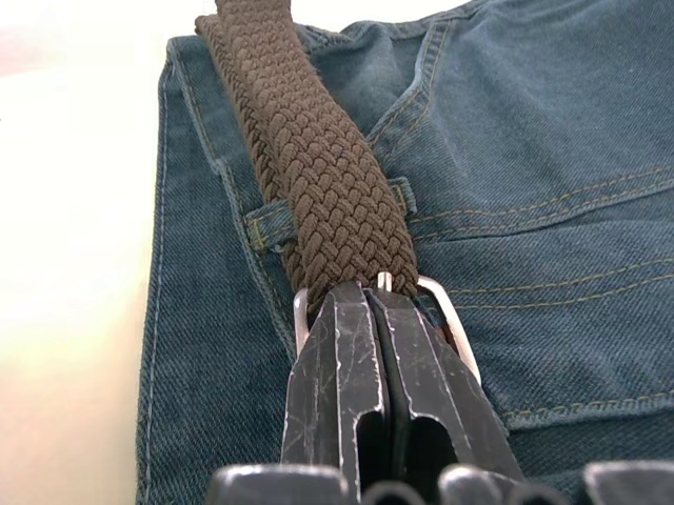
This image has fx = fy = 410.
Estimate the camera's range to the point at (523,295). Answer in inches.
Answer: about 5 in
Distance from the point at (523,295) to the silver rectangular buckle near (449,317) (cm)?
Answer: about 3 cm
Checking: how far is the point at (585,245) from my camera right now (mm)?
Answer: about 127 mm
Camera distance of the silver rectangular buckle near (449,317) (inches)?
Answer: about 4 in
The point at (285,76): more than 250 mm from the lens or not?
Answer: no
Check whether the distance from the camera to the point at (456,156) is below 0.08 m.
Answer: no
